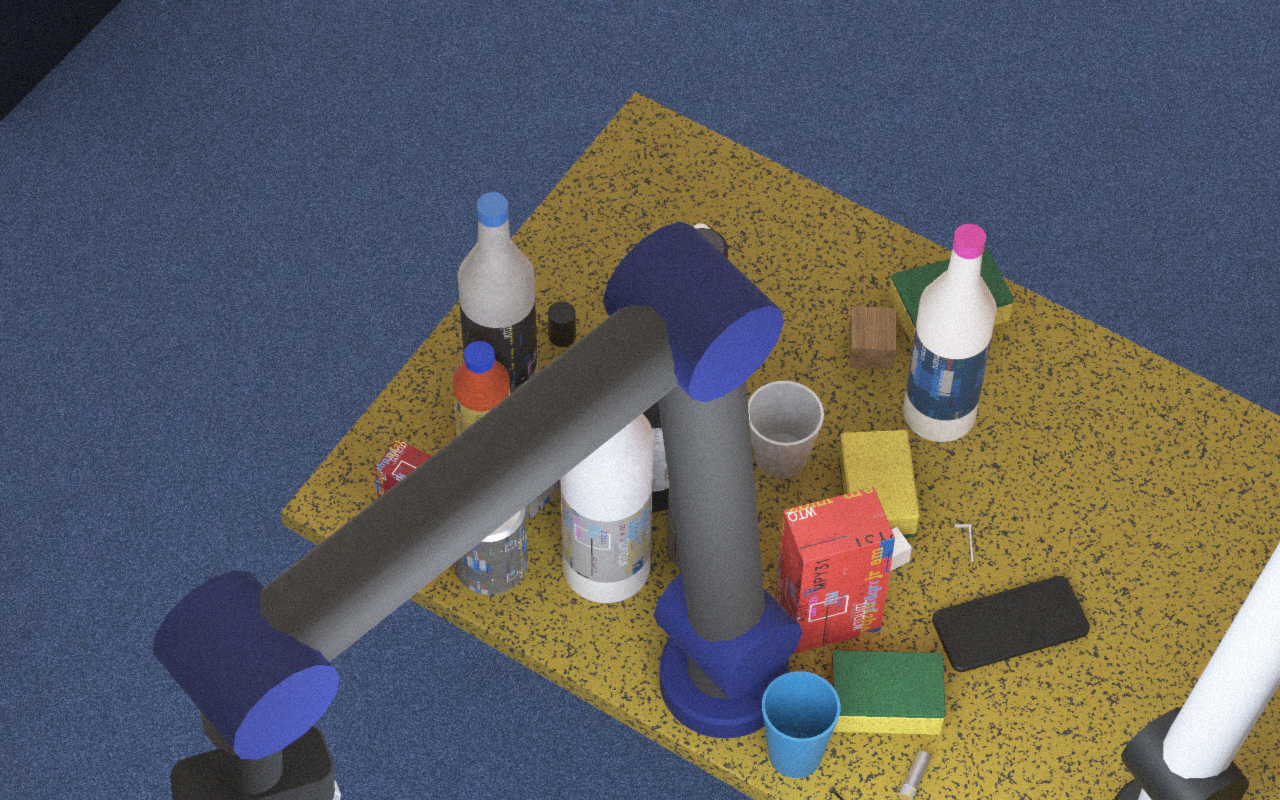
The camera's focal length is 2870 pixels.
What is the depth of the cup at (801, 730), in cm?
284.3
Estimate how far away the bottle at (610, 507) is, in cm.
274.2
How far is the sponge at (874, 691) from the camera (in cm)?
276.4
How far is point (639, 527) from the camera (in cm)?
276.3
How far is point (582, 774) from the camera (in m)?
3.547
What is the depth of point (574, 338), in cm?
303.0
